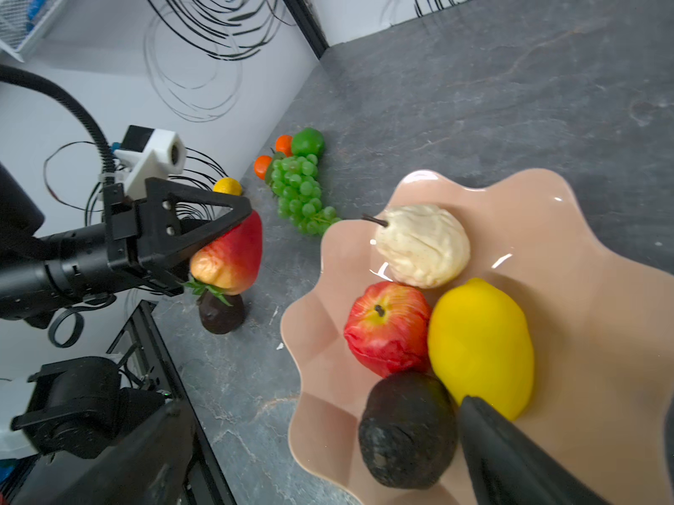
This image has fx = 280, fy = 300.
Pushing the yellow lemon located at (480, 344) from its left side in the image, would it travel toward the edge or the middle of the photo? the edge
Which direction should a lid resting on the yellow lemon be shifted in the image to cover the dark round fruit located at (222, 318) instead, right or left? left
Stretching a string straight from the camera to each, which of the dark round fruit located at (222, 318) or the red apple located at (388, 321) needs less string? the red apple
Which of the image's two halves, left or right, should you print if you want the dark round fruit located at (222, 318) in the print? left
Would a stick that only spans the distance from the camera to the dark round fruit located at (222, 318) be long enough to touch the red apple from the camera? yes
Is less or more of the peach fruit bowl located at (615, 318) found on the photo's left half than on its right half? less
